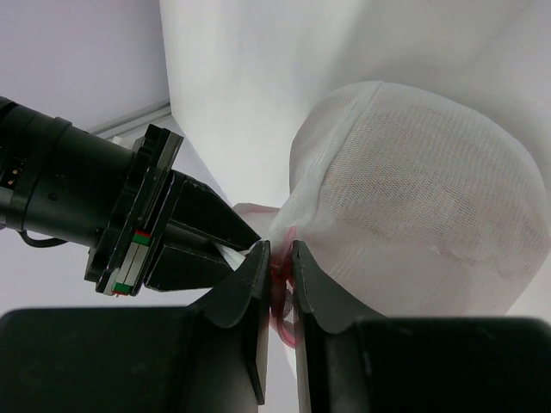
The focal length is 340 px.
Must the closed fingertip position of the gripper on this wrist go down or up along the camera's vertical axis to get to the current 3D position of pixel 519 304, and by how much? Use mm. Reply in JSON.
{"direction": "down", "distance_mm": 50}

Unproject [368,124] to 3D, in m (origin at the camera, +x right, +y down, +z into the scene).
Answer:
(0.044, -0.041, 0.167)

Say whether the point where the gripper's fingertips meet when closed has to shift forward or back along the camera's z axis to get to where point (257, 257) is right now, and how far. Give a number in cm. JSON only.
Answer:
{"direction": "back", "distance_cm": 2.9}

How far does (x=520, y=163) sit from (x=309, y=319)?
16.7 cm

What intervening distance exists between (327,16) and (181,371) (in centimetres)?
27.7

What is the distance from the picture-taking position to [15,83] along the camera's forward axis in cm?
51.6

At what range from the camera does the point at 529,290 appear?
22.6 centimetres

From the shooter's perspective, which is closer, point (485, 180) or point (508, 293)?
point (485, 180)

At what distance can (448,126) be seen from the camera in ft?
0.56

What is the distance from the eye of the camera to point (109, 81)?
2.037ft

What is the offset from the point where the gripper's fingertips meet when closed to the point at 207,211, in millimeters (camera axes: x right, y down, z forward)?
(-35, -17, 12)

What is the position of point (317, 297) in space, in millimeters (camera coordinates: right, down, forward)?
(9, 23, 85)

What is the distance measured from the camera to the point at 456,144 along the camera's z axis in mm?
169

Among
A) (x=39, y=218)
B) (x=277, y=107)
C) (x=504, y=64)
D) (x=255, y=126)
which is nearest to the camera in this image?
(x=39, y=218)

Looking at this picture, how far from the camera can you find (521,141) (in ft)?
0.61

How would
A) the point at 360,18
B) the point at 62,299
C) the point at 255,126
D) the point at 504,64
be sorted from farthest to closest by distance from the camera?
1. the point at 62,299
2. the point at 255,126
3. the point at 360,18
4. the point at 504,64

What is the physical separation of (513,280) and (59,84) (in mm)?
678

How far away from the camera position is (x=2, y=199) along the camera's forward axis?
14.5 cm

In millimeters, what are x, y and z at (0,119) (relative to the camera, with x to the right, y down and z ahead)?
(-120, -38, 143)

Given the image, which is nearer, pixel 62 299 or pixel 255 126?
pixel 255 126

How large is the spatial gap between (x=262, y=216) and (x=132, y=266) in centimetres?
9.8

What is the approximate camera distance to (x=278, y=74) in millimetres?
345

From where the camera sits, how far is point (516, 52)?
168mm

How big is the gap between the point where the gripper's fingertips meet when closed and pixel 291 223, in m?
0.01

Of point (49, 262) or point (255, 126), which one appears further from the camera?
point (49, 262)

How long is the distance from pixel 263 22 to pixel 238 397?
336mm

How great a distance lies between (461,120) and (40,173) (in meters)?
0.20
